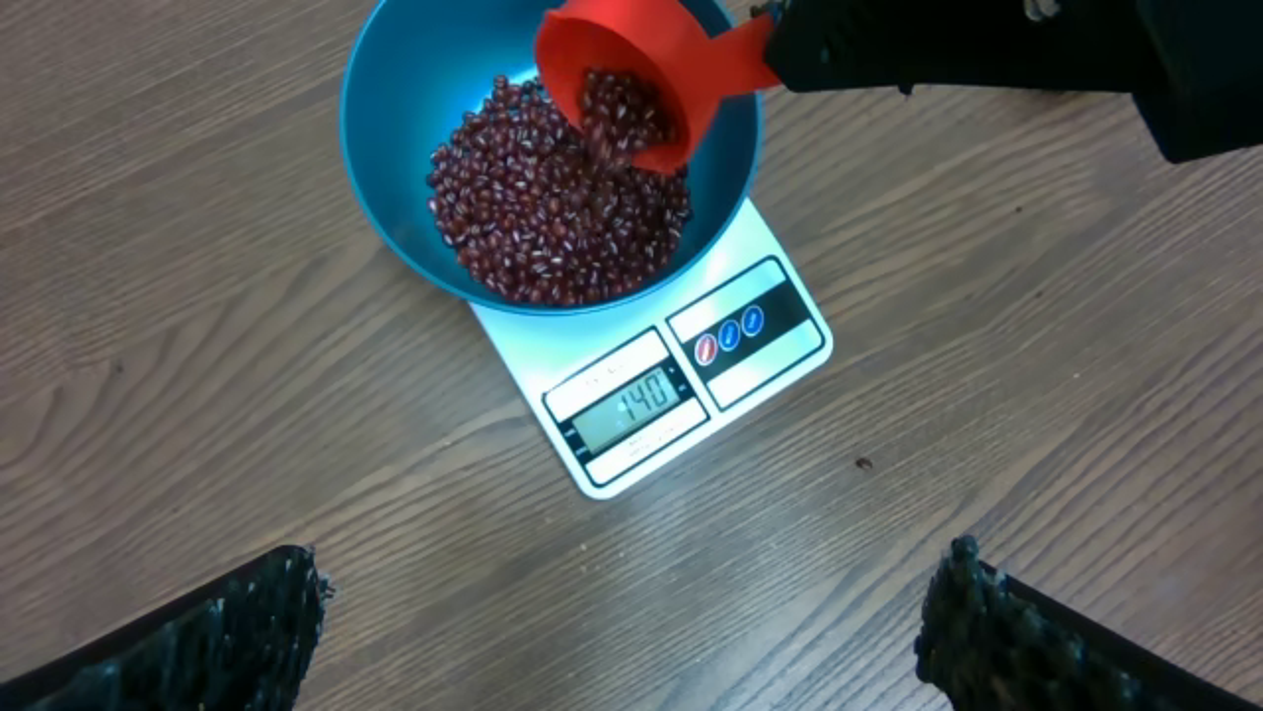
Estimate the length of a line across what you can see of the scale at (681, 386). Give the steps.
Physical size ≈ 15.2 cm
Edges: (532, 408), (788, 259)
Size in the image = √((788 − 532)² + (408 − 259)²) = 296 px
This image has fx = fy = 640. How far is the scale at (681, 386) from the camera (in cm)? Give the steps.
Depth = focal length × physical size / size in the image = 640 × 15.2 / 296 = 32.9 cm
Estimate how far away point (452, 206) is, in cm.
30.1
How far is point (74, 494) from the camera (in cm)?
31.8
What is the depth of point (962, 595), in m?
0.087
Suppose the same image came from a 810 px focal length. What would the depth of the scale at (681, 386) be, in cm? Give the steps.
Depth = focal length × physical size / size in the image = 810 × 15.2 / 296 = 41.6 cm
